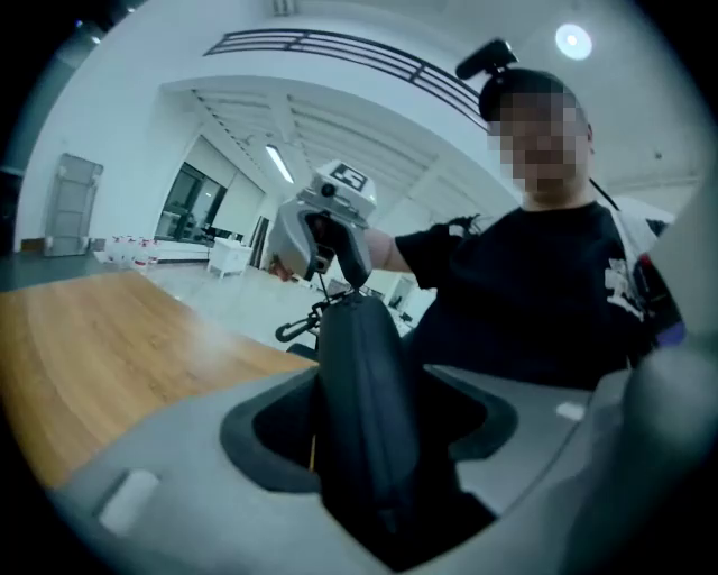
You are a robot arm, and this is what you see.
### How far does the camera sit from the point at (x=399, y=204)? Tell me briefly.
Looks like 2.71 meters.

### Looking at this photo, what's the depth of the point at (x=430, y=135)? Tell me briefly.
Depth: 1.19 meters.

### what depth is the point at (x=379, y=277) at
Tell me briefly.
3.80 meters or so.

